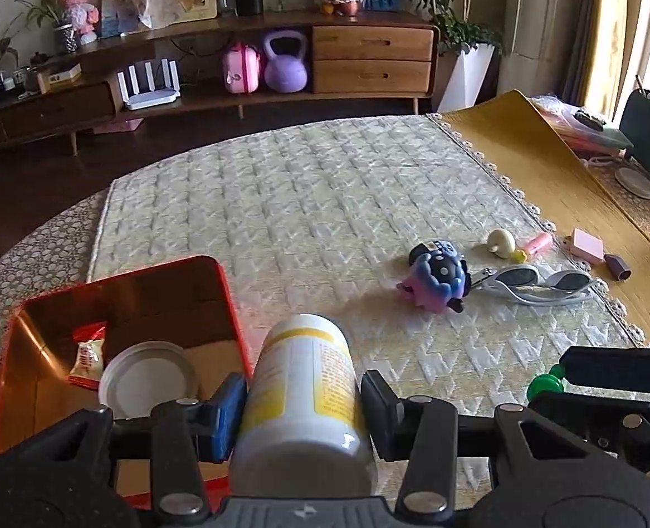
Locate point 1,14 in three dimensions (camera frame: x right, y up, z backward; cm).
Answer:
(-153.5, 124.3, -128.3)

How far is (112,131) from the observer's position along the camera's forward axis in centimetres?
173.1

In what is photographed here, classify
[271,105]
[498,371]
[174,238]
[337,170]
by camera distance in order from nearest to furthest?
[498,371]
[174,238]
[337,170]
[271,105]

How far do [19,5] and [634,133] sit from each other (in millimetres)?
2333

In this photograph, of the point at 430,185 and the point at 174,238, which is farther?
the point at 430,185

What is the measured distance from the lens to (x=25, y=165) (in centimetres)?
157.9

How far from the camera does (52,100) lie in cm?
138.3

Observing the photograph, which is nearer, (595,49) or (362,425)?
(362,425)

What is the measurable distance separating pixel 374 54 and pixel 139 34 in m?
0.98

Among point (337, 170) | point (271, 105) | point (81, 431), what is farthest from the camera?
point (271, 105)

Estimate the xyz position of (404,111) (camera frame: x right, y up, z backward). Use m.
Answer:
(0.355, 0.677, -1.753)

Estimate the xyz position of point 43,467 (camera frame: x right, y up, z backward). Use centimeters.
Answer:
(-5.1, -3.7, -5.7)

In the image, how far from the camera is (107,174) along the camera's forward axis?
147.7 centimetres

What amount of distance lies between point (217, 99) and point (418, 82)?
838 millimetres

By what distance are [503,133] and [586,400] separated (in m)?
0.61

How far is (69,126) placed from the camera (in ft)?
4.87

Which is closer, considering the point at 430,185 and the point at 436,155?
the point at 430,185

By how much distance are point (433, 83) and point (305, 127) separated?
1239 mm

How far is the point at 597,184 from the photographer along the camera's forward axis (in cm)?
53.1

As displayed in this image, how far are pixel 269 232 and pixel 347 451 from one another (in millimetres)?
352

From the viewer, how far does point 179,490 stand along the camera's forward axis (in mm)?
60

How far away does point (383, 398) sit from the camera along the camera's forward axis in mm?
117

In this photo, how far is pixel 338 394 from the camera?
0.395 feet
